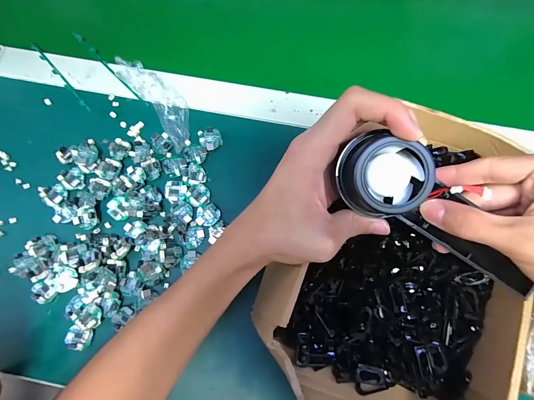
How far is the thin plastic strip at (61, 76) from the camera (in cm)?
35.2
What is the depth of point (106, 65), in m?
0.349
